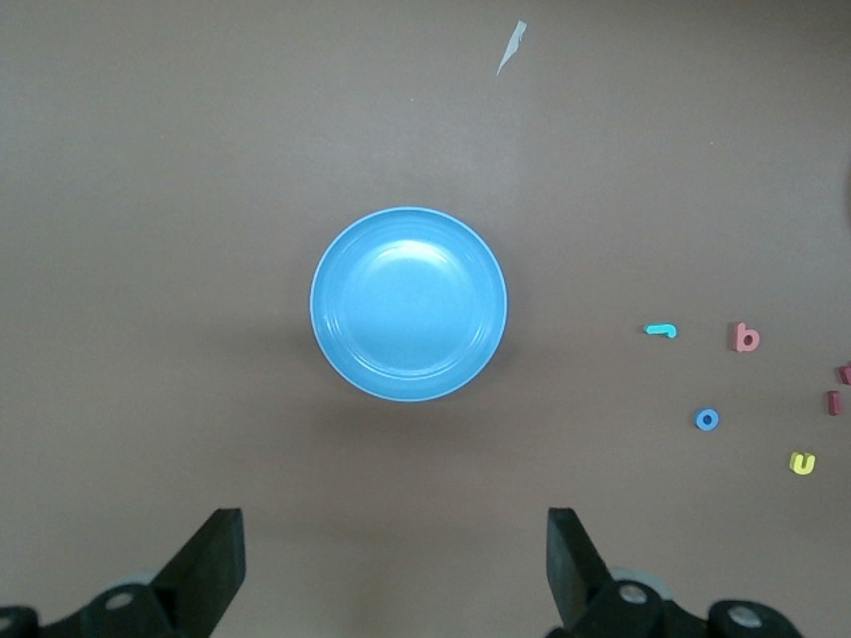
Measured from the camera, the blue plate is 54 centimetres away.
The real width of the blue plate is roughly 20 centimetres.
